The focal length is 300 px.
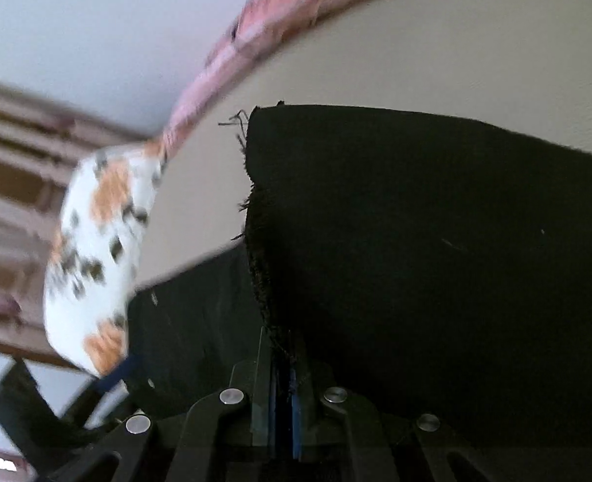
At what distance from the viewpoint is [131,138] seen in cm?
100.2

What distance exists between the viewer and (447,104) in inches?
6.68

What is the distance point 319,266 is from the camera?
134mm

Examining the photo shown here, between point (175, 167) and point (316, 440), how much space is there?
0.609 metres

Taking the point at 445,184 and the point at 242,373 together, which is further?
the point at 445,184

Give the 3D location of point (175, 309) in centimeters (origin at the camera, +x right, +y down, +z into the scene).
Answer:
(-14.0, 7.9, 32.7)

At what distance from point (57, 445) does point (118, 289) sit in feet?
1.623

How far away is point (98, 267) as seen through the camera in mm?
609

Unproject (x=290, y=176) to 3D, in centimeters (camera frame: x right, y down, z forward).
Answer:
(-0.2, -3.1, 14.4)

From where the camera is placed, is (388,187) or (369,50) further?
(369,50)

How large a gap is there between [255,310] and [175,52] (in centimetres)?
69.2

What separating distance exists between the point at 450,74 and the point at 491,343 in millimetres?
178

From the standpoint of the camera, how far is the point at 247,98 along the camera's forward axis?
401 mm

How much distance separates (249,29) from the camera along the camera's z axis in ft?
1.089

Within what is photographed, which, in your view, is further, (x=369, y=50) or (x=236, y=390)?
(x=369, y=50)

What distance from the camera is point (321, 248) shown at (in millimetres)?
136

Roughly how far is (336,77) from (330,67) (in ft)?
0.070

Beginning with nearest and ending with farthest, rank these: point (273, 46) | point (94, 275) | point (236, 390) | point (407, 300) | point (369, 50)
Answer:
point (236, 390)
point (407, 300)
point (369, 50)
point (273, 46)
point (94, 275)

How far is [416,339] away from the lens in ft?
0.393

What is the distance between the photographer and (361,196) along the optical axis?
0.137 meters

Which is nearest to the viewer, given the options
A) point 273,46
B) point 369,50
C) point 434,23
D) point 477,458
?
point 477,458

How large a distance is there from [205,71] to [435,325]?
508mm

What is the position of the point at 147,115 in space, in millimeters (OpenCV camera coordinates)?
(-505, -444, 892)
